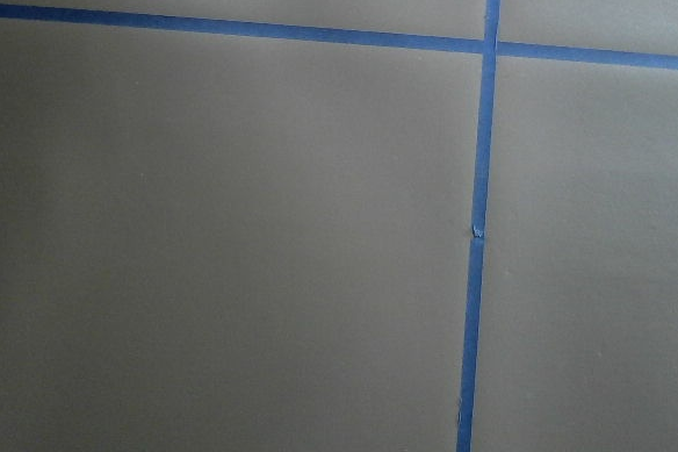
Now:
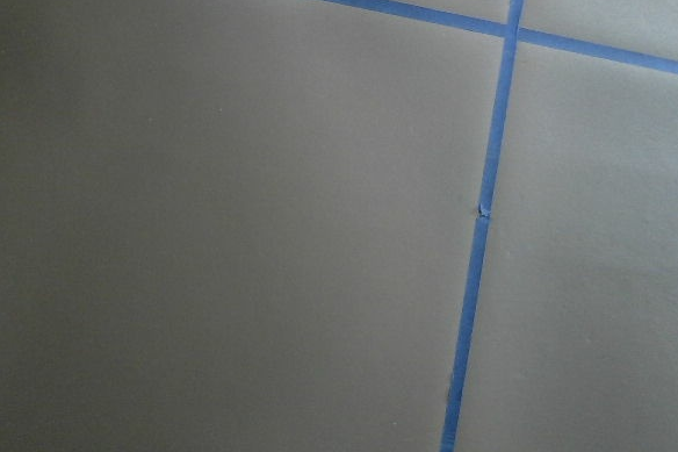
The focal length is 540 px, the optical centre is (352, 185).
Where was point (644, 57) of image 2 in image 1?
[635, 55]
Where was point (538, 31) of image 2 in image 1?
[517, 43]
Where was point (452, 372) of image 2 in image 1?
[459, 397]
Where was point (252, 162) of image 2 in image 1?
[241, 206]
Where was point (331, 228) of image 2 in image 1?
[324, 263]
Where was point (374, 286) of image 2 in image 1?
[372, 317]
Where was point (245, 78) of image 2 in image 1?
[227, 125]
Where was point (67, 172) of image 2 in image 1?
[70, 233]
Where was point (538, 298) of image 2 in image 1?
[542, 315]
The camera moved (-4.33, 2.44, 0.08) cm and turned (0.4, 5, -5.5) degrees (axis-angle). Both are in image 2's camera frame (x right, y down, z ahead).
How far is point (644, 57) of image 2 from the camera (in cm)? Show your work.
Match in image 1: (635, 55)
Lens distortion: small
With the camera's turn undone = (635, 55) rotated by (-0.4, -5, 5.5) degrees = (587, 89)
Parallax in x = 587 - 644 = -57 px
Pixels from centre = 587 - 352 = 235 px
Depth = (focal length × move right - pixels from centre × move ahead) / parallax = (540 × (-4.33) - 235 × 0.08) / (-57) = (-2338.2 - 18.8) / (-57) = -2357 / (-57) = 41.4 cm
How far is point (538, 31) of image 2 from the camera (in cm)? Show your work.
Match in image 1: (517, 43)
Lens distortion: small
With the camera's turn undone = (517, 43) rotated by (-0.4, -5, 5.5) degrees = (479, 64)
Parallax in x = 479 - 538 = -59 px
Pixels from centre = 479 - 352 = 127 px
Depth = (focal length × move right - pixels from centre × move ahead) / parallax = (540 × (-4.33) - 127 × 0.08) / (-59) = (-2338.2 - 10.16) / (-59) = -2348.36 / (-59) = 39.8 cm
